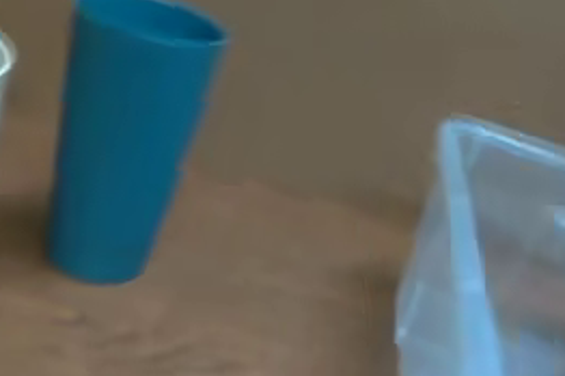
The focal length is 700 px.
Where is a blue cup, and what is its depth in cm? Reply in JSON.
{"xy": [145, 44], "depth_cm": 36.4}
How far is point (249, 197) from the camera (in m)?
0.594
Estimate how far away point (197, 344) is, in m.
0.408
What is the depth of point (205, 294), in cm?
45.4
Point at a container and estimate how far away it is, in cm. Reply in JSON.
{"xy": [553, 232], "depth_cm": 49.8}
